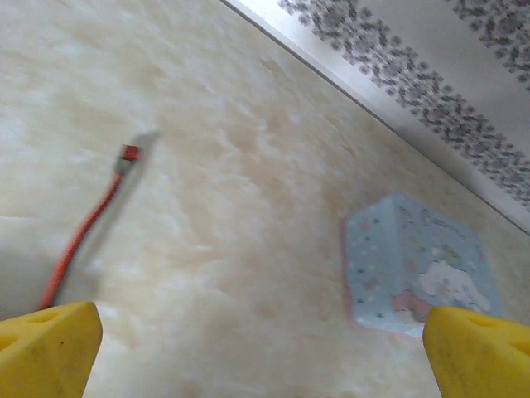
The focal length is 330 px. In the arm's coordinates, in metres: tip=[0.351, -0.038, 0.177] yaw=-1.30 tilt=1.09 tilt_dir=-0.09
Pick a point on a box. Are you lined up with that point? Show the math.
Box: at (413, 274)
Going straight down, the gripper lands at: (120, 358)
Gap right in the picture ≈ 0.224 m
Gap up in the picture ≈ 0.075 m
Picture right, in the arm's axes = (cos(yaw), sin(yaw)) = (cos(-1.30), sin(-1.30)) = (0.267, -0.964)
Picture up, in the arm's axes = (-sin(yaw), cos(yaw)) = (0.964, 0.267)
Move = gap right · picture right + gap up · picture up = 0.224 · (0.267, -0.964) + 0.075 · (0.964, 0.267) = (0.132, -0.196) m
New position = tip + move = (0.351, -0.038) + (0.132, -0.196) = (0.483, -0.234) m
Length of the move = √(0.132² + (-0.196)²) = 0.236 m
Lined up (within 0.02 m)? 0.236 ≥ 0.02, so no
